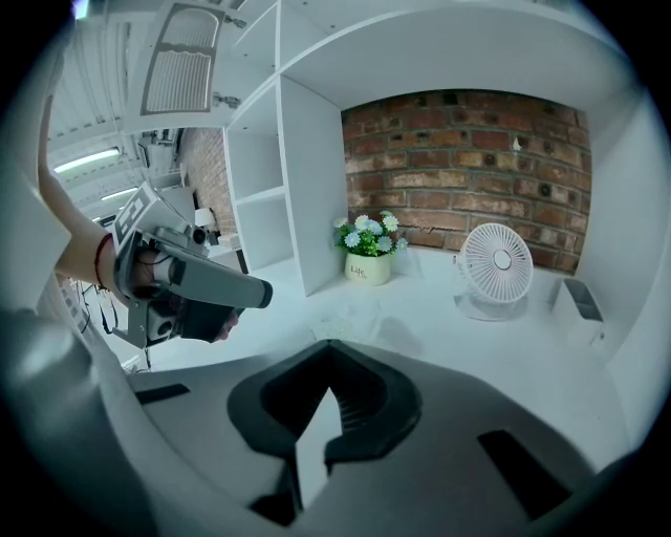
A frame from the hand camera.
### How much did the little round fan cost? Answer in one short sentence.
I can't tell its price from the photo.

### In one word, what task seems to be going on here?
Tidying

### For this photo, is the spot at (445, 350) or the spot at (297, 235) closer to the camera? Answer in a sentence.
It's the spot at (445, 350).

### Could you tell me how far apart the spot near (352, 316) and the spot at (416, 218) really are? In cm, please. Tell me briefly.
Around 35.2 centimetres.

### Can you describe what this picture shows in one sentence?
A fisheye view over a gripper shows a white desk with shelves, a pot of blue and white flowers and a small white fan in front of a brick wall, while a person's arm at the left holds another gripper-like device.

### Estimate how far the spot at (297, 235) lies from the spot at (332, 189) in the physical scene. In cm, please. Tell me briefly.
Close to 17.6 centimetres.

